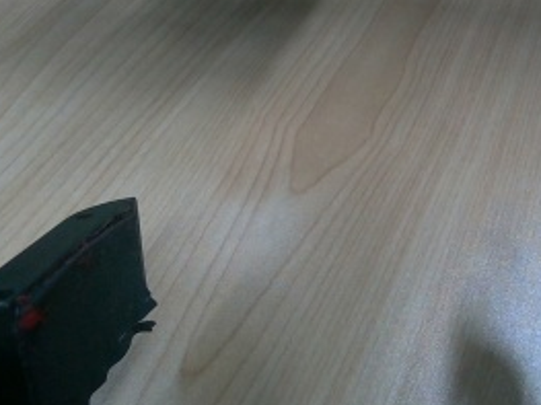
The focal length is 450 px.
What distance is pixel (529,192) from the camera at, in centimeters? 12.8 cm
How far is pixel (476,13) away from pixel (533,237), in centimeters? 10.5 cm
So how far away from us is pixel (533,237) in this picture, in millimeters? 120 mm
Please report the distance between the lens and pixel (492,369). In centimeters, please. 10.2 cm
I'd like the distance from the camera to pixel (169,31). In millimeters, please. 185 mm
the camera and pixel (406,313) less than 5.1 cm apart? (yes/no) no
